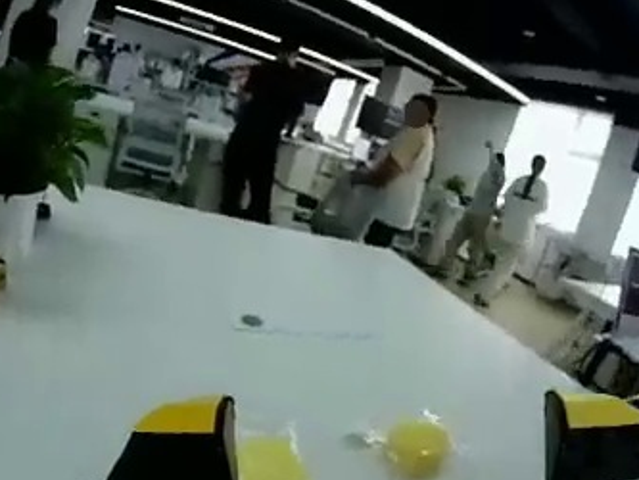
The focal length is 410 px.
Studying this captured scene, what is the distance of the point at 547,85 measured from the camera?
4.725m

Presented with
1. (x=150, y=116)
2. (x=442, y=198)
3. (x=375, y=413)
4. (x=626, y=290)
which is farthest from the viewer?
(x=442, y=198)

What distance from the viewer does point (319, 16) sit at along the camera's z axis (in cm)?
535.8

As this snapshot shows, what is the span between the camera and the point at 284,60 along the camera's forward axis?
106.52 inches

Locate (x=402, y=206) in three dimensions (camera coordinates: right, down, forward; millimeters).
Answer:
(494, -201, 2399)

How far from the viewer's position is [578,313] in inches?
166.27

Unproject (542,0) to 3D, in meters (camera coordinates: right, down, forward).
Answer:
(1.882, -2.102, 2.710)

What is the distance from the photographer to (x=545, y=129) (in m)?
4.980

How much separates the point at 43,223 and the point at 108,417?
1.738 ft

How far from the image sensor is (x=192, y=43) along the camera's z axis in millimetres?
5798

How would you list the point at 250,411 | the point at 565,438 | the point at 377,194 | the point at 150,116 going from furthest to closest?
the point at 150,116 > the point at 377,194 > the point at 250,411 > the point at 565,438

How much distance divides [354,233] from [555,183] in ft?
12.513

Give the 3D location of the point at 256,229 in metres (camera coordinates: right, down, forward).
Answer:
(-0.192, -0.030, 1.217)

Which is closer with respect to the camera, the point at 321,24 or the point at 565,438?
the point at 565,438

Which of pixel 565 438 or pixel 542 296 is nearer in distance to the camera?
pixel 565 438

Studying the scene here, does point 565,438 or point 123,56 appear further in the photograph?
point 123,56

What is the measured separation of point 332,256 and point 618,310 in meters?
0.821

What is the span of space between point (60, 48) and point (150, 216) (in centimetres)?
464.1

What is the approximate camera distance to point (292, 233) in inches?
50.80

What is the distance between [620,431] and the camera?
6.4cm

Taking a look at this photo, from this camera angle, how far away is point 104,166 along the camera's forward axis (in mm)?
2846

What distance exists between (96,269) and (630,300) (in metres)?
1.220

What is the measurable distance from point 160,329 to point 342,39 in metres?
6.569
